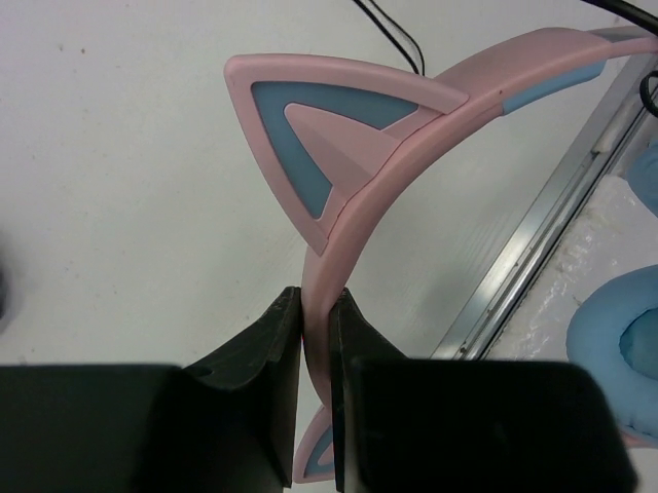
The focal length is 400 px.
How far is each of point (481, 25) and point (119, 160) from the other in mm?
398

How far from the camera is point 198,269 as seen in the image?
1.294 ft

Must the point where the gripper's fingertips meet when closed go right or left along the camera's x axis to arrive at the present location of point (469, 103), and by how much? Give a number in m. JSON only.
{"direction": "right", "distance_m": 0.040}

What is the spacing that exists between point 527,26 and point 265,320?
0.441m

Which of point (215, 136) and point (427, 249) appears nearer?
point (427, 249)

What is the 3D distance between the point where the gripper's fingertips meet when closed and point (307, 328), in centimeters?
2.4

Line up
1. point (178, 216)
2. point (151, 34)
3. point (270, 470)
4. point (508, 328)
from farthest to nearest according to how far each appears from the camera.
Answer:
point (151, 34) > point (178, 216) > point (508, 328) > point (270, 470)

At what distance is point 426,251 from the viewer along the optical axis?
381mm

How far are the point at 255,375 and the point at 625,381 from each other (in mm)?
172

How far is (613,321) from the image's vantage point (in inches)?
7.10

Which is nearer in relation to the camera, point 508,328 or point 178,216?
point 508,328

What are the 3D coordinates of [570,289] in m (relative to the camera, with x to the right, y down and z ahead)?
(0.218, 0.034, 0.364)

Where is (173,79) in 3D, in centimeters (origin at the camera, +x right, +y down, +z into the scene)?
(-16.8, -18.3, 42.3)

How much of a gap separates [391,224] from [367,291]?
0.223ft

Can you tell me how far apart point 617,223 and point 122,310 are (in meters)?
0.479

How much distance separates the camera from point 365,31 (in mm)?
414

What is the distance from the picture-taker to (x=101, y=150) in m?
0.419

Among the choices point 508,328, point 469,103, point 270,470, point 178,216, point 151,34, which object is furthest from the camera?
point 151,34

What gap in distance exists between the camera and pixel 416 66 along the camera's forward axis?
1.327 feet

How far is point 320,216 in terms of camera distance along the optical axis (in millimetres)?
112

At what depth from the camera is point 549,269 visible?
36.7cm

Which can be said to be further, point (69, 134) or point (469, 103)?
point (69, 134)

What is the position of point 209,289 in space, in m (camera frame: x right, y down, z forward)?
(-0.119, 0.036, 0.391)

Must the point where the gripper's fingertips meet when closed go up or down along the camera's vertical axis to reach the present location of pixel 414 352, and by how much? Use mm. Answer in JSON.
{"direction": "down", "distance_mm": 77}

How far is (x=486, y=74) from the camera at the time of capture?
103 millimetres

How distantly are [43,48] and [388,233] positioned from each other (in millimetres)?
430

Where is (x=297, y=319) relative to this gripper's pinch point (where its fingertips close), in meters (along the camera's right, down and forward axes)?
(-0.005, 0.005, -0.023)
